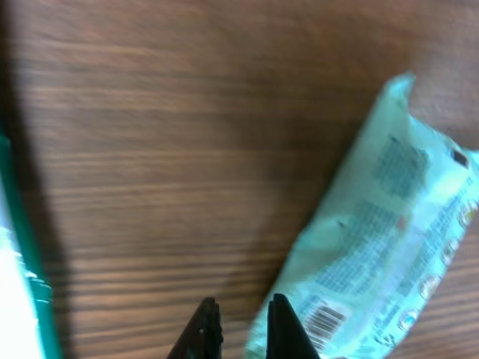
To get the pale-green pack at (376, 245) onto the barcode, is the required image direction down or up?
Down
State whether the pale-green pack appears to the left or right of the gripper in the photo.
Right
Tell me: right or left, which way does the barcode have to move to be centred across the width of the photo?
Left
